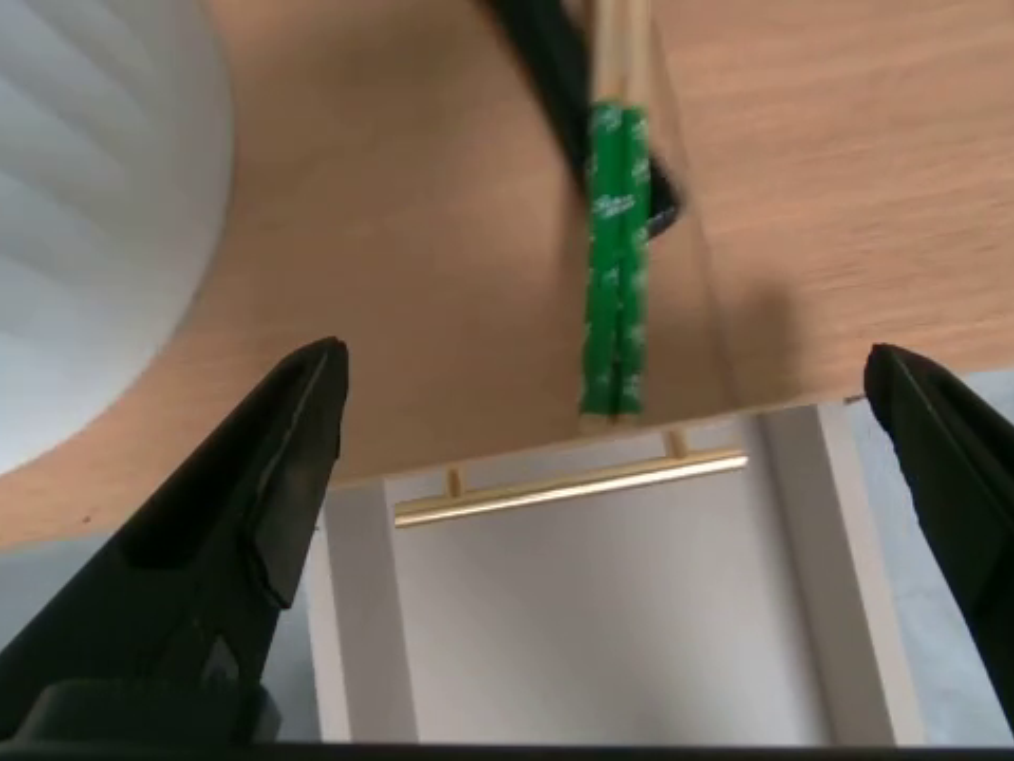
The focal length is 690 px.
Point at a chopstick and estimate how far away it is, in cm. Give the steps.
Position in the image: (617, 168)
Edges: (589, 211), (646, 213)
Span in pixels = sqrt((646 - 589)**2 + (213 - 211)**2) = 57 px
Real span ~ 1.1 cm
Depth = focal length * real span / span in pixels = 690 * 1.1 / 57 = 13.3 cm
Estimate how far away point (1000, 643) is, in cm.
9.1
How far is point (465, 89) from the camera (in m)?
0.170
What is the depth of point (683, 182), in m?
0.157
